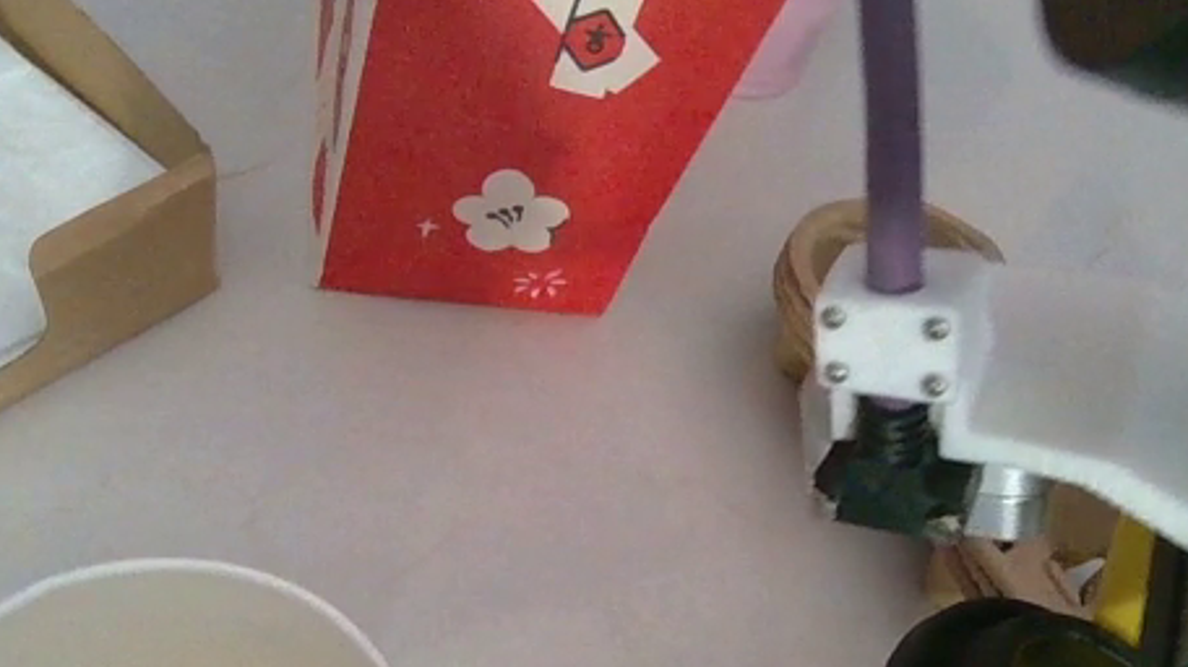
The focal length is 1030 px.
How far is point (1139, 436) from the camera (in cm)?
14.4
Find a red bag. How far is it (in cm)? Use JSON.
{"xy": [571, 22], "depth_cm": 27.6}
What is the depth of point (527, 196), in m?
0.327
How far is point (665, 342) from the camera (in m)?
0.404
